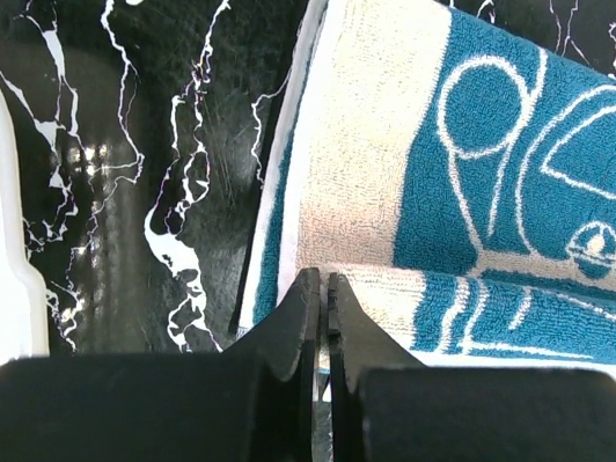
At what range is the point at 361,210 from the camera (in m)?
0.194

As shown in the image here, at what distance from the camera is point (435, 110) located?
194 mm

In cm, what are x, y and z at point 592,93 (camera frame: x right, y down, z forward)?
(13.7, -6.6, 20.8)

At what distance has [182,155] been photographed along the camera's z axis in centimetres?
19.9

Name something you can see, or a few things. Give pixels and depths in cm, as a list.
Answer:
- towel (563, 165): 21.7 cm

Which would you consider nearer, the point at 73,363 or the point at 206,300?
the point at 73,363

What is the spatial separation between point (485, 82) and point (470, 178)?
43 millimetres

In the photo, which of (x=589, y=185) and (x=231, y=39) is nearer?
(x=231, y=39)

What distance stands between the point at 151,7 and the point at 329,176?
0.098 metres

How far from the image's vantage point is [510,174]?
0.693 ft

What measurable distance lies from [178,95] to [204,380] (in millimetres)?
179

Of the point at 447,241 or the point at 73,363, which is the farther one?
the point at 447,241

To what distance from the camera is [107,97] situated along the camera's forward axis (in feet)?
0.613

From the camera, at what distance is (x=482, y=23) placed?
7.45 inches

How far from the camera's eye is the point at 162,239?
0.206 metres

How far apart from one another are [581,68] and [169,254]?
0.213m

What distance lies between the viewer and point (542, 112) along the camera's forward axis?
204 millimetres

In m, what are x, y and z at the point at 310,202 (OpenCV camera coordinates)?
(0.001, -0.012, 0.185)
